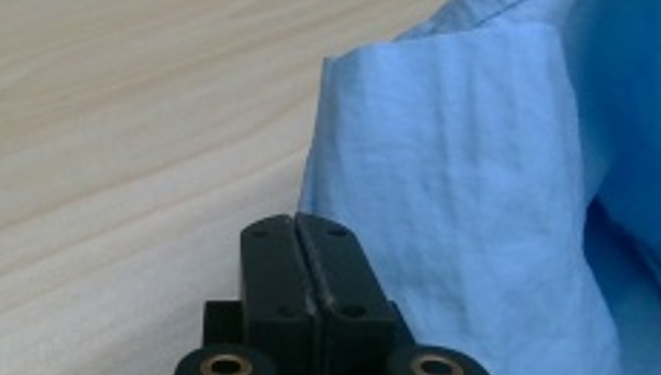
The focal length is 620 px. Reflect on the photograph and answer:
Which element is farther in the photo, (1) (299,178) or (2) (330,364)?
(1) (299,178)

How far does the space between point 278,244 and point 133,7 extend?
17.3 cm

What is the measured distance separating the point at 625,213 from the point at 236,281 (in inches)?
4.75

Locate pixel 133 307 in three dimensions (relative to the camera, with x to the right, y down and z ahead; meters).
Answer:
(-0.053, 0.032, 0.159)

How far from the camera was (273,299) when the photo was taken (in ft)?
0.280

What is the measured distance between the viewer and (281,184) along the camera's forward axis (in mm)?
202

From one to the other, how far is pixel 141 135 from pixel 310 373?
13.9 cm

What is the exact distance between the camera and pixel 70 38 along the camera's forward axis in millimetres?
222

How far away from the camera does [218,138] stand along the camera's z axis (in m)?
0.208

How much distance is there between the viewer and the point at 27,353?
0.469 feet

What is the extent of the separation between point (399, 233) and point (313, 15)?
17.0cm

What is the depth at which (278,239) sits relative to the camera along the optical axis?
0.112 metres

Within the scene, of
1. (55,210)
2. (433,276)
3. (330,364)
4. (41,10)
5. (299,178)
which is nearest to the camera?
(330,364)

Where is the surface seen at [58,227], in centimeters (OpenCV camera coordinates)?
(-7.8, 1.1, 16.9)

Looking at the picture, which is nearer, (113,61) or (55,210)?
(55,210)

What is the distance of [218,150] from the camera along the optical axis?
20.4 cm

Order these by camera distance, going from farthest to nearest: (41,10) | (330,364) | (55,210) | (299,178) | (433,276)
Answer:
(41,10)
(299,178)
(55,210)
(433,276)
(330,364)

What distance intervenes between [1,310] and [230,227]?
0.225 ft

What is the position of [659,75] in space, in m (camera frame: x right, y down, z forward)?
(0.083, -0.028, 0.175)

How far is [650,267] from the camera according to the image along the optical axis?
20.4 centimetres

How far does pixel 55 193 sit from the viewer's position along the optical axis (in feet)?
0.579

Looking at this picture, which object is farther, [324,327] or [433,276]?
[433,276]
